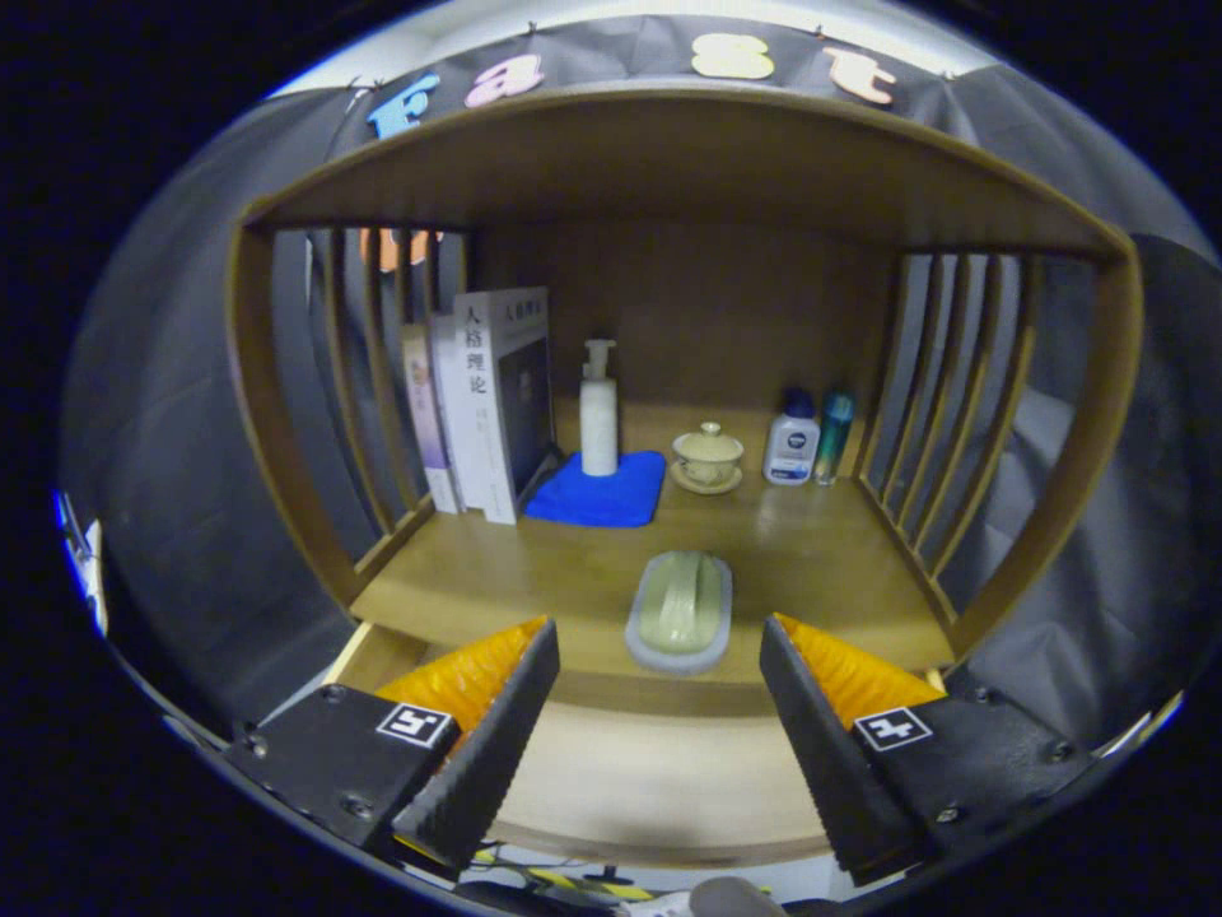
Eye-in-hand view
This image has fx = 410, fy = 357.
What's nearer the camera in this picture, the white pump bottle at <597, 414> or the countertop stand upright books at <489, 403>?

the countertop stand upright books

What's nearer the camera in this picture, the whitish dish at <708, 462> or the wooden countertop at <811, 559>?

the wooden countertop

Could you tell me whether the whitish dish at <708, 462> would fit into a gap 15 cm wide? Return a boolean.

true

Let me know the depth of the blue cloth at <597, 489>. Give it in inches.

18.4 in

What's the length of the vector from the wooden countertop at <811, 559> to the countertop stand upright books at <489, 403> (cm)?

35.5 cm

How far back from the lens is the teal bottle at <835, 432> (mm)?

496 mm

